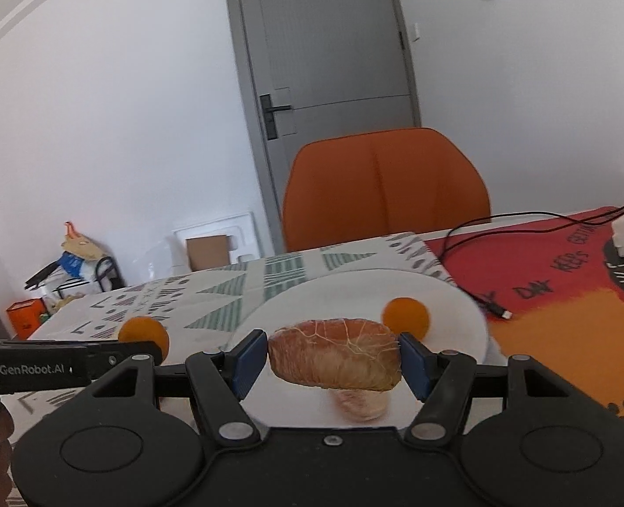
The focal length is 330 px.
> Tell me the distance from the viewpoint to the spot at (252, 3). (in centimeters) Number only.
130
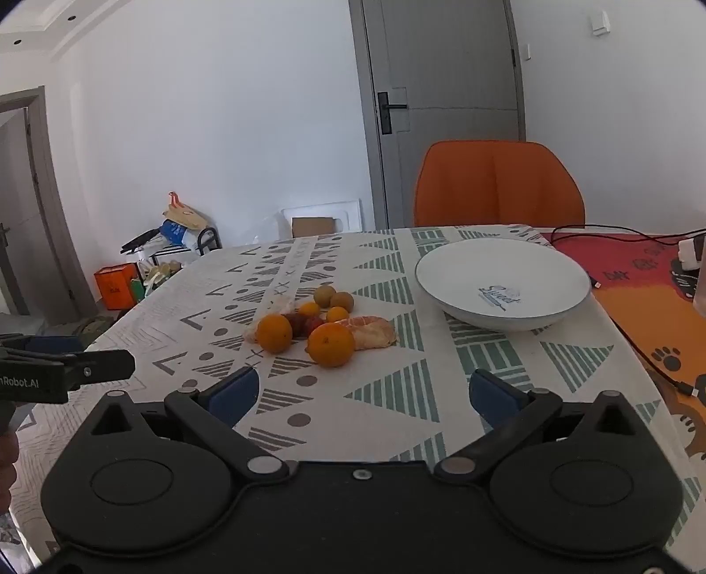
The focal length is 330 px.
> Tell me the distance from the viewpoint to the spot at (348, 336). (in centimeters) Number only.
29
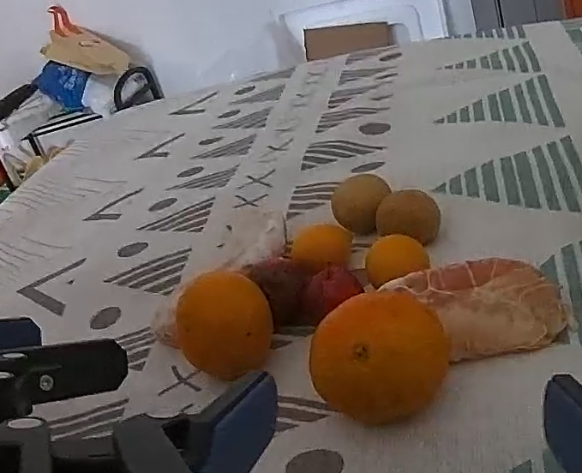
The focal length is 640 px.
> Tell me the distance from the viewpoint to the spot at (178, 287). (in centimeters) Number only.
29
